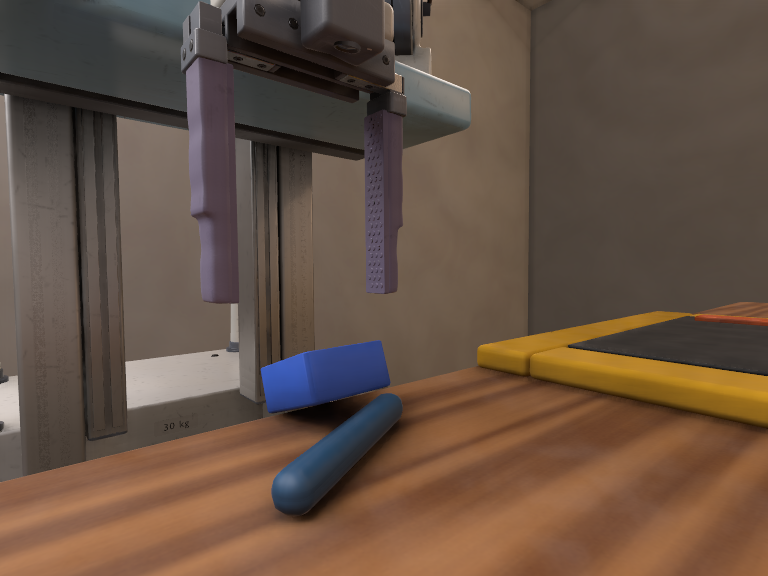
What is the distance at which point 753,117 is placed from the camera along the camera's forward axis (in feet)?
6.81

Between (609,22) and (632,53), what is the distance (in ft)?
0.86

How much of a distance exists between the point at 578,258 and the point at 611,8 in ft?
4.85

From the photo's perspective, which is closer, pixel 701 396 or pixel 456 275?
pixel 701 396

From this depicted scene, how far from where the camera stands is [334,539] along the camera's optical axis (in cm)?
15.1

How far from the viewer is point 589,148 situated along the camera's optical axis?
2.67 meters

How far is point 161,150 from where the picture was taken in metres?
1.50

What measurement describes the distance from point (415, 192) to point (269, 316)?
5.865ft

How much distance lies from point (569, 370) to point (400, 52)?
0.43 metres

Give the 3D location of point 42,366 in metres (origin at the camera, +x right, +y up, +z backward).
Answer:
(-0.363, -0.083, -0.459)

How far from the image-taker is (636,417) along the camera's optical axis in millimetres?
270

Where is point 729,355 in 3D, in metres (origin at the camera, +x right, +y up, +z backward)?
(0.274, -0.054, -0.343)

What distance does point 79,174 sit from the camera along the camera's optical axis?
18.79 inches

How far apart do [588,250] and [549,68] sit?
4.063 feet

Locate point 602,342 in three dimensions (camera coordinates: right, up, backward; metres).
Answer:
(0.205, -0.051, -0.405)

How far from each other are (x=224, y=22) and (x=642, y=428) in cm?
30.3

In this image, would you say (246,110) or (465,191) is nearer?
(246,110)

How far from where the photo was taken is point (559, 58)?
279.6 cm

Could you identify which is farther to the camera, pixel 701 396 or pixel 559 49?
pixel 559 49

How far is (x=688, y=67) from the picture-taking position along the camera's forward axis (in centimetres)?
226.6

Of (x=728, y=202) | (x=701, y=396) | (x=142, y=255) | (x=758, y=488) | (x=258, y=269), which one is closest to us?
(x=758, y=488)

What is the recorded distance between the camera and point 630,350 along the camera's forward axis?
0.37 meters

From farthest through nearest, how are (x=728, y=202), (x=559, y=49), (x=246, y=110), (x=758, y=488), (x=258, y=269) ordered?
(x=559, y=49), (x=728, y=202), (x=258, y=269), (x=246, y=110), (x=758, y=488)
